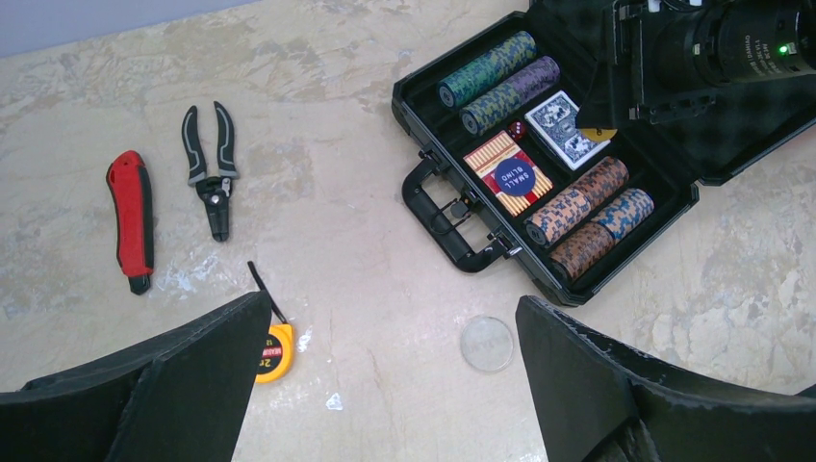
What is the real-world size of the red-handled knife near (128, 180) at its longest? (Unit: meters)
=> Measured end to end, the red-handled knife near (128, 180) is approximately 0.160 m.
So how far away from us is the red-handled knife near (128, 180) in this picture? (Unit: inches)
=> The camera sees the red-handled knife near (128, 180) at a depth of 17.9 in.
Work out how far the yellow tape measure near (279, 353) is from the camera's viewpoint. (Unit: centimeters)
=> Along the camera's viewing axis, the yellow tape measure near (279, 353) is 41.6 cm out.
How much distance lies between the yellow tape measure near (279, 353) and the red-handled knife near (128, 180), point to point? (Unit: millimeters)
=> The yellow tape measure near (279, 353) and the red-handled knife near (128, 180) are 257 mm apart.
